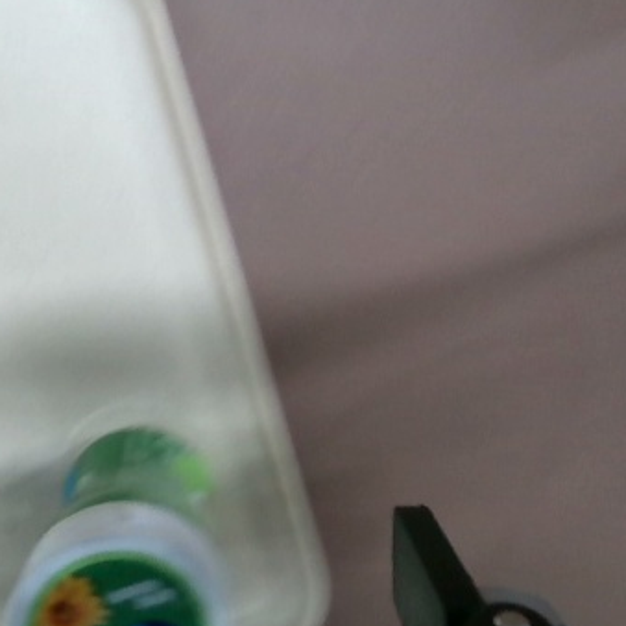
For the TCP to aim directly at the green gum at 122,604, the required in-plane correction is 0.7 inches to the left and 1.0 inches down.
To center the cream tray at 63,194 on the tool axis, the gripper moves 1.9 inches to the left and 2.7 inches up.
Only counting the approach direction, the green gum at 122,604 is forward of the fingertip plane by 0.3 inches.
